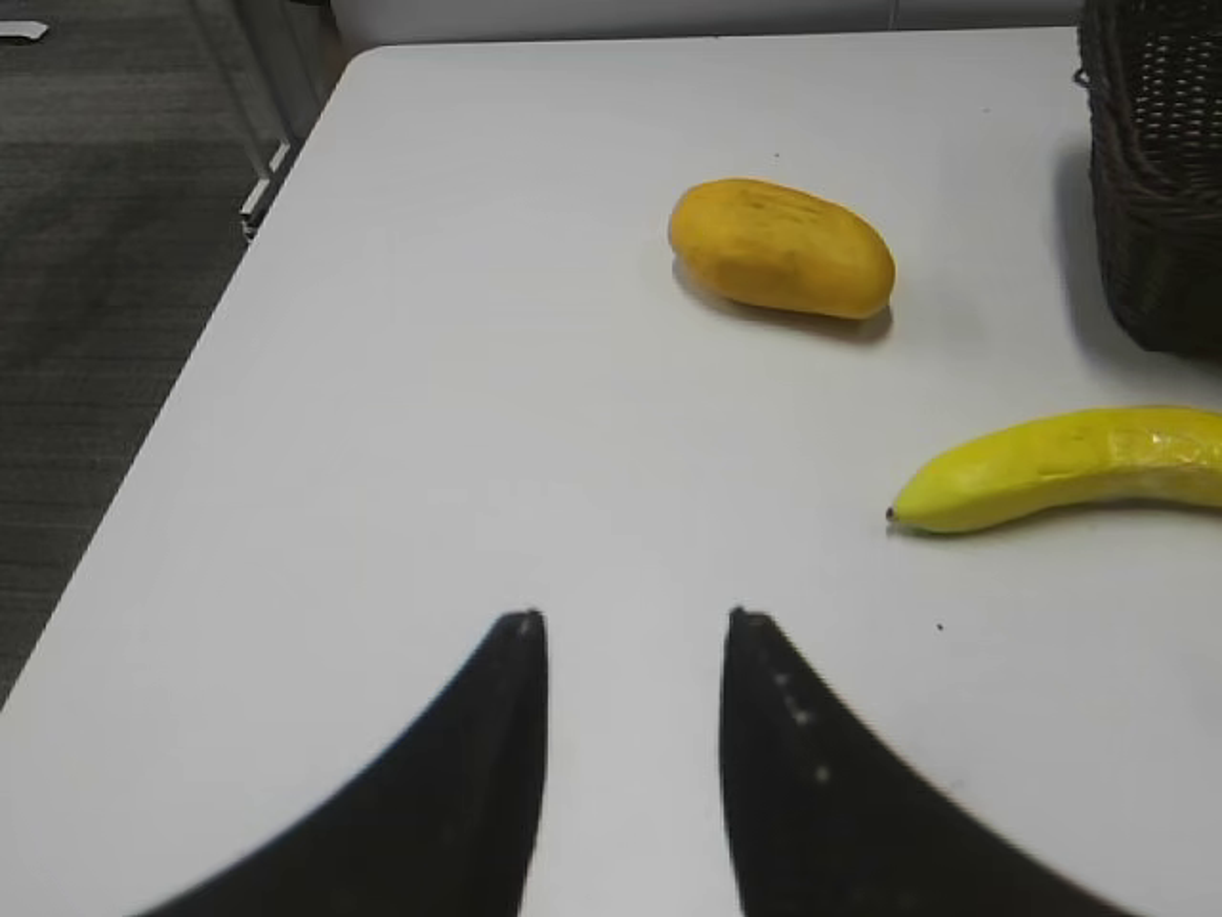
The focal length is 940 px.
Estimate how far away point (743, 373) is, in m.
0.426
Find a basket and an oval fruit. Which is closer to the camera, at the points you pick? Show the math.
Basket: at (1156, 172), depth ≈ 35.6 cm
Oval fruit: at (781, 251), depth ≈ 41.2 cm
Compare the depths: 35.6 < 41.2
Closer: basket
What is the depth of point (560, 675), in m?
0.343
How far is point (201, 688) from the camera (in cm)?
34.8
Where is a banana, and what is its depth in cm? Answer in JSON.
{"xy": [1070, 465], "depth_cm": 34.8}
